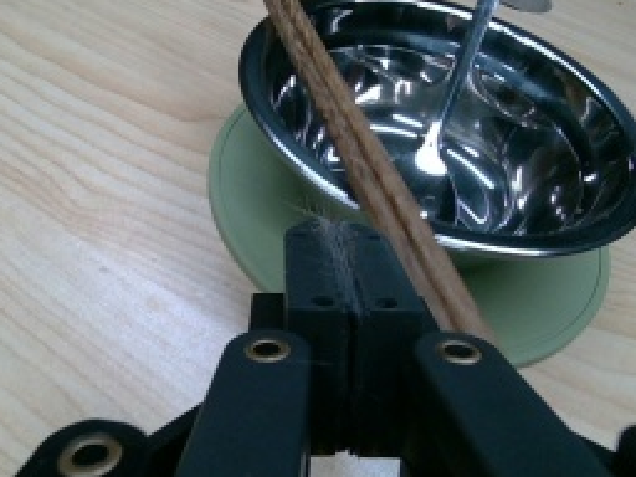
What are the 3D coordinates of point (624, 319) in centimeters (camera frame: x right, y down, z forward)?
(11.2, 3.0, 20.3)

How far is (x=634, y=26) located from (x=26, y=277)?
40.8 centimetres

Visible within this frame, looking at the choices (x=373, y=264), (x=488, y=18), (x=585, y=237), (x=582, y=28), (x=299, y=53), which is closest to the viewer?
(x=373, y=264)

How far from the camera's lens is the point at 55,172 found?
193mm

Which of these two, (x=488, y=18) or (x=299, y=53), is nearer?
(x=299, y=53)

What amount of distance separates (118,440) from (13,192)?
0.15 metres

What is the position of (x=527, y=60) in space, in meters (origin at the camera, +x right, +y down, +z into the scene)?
(0.082, -0.070, 0.219)

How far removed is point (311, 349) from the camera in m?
0.08

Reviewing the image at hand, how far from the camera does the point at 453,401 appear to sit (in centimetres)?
6.4

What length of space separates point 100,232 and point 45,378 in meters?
0.05

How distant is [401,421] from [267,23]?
152 mm

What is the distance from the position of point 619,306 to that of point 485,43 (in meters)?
0.12

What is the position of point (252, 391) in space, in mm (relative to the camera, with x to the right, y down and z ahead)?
(-8, 18, 64)

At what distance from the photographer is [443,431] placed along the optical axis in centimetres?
6.4

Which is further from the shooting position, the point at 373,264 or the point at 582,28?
the point at 582,28

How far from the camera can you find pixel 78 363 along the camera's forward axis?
0.15 metres

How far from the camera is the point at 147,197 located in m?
0.19

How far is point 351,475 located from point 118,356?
0.07 m

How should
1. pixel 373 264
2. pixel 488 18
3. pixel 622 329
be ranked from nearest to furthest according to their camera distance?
1. pixel 373 264
2. pixel 622 329
3. pixel 488 18

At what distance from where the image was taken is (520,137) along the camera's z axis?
217 mm

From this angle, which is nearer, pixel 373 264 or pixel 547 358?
pixel 373 264

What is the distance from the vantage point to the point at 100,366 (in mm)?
150

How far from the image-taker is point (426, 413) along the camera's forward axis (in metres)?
0.07
